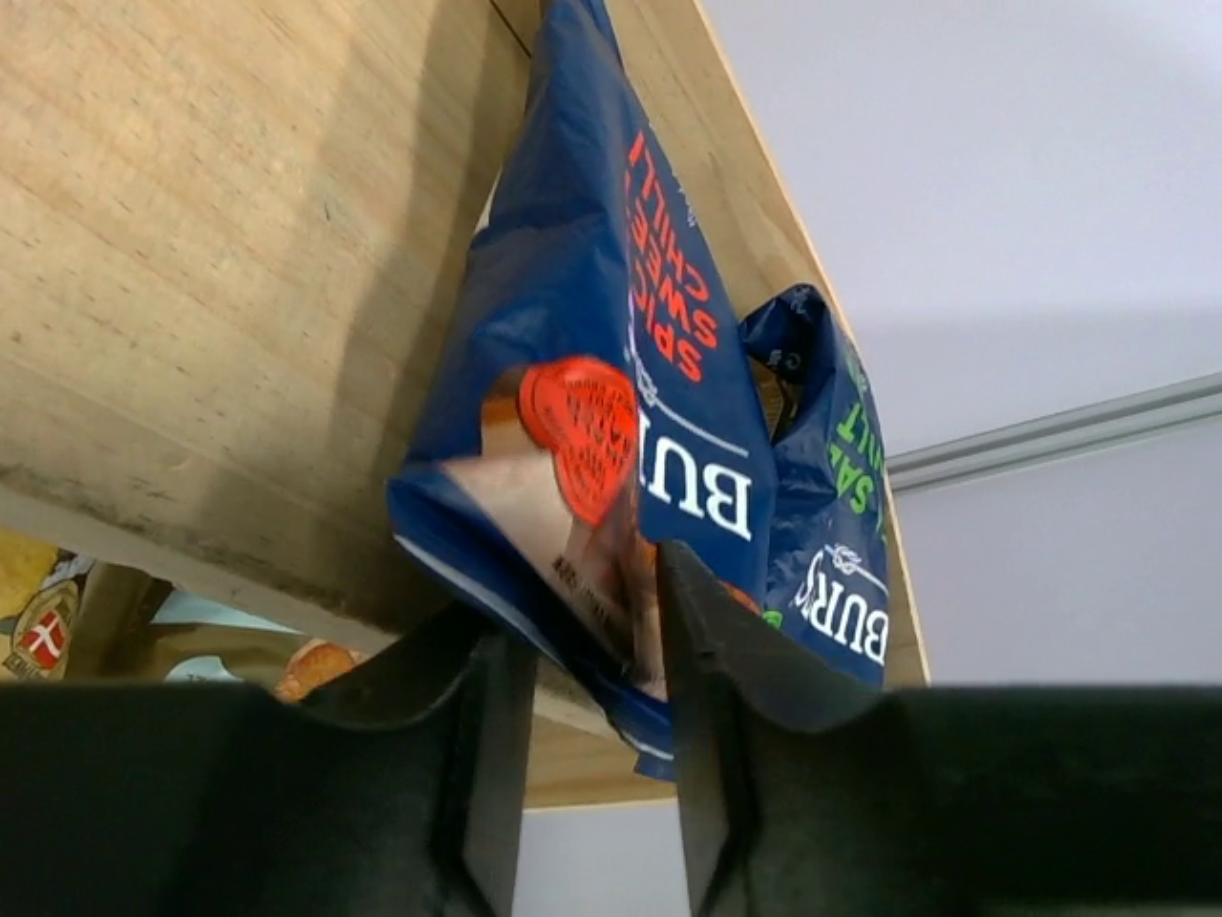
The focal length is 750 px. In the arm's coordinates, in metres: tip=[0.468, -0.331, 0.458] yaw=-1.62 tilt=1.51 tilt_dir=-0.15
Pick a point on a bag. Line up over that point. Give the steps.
Bag: pixel (592, 428)
Where the gripper would land: (526, 580)
Gap right in the picture ≈ -0.037 m, after correcting for the viewing angle (in raw pixels, the point is right of the landing spot)
Gap up in the picture ≈ 0.003 m
Picture right, in the arm's axes = (cos(yaw), sin(yaw)) = (cos(-1.62), sin(-1.62)) = (-0.049, -0.999)
Picture up, in the arm's axes = (-sin(yaw), cos(yaw)) = (0.999, -0.049)
Move = gap right * picture right + gap up * picture up = -0.037 * (-0.049, -0.999) + 0.003 * (0.999, -0.049) = (0.005, 0.037) m
Goal = tip + move = (0.468, -0.331) + (0.005, 0.037) = (0.473, -0.294) m
Distance to move = sqrt(0.005^2 + 0.037^2) = 0.037 m
Lined up to begin with (within 0.02 m)? 0.037 >= 0.02, so no
